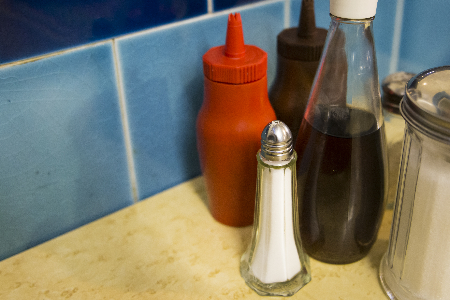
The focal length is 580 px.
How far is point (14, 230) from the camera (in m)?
0.43
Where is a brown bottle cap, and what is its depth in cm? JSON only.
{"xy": [302, 36], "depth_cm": 43.4}
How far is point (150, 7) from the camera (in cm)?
43.3
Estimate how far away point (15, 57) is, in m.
0.39
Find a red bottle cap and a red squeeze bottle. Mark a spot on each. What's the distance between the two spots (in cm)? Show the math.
Red bottle cap: pixel (235, 57), depth ≈ 40.3 cm
Red squeeze bottle: pixel (233, 123), depth ≈ 41.1 cm
Difference in the image plane ≈ 4.6 cm
Depth difference = 41.1 − 40.3 = 0.8 cm
Total distance = √(difference in the image plane² + depth difference²) = √(4.6² + 0.8²) = 4.7 cm
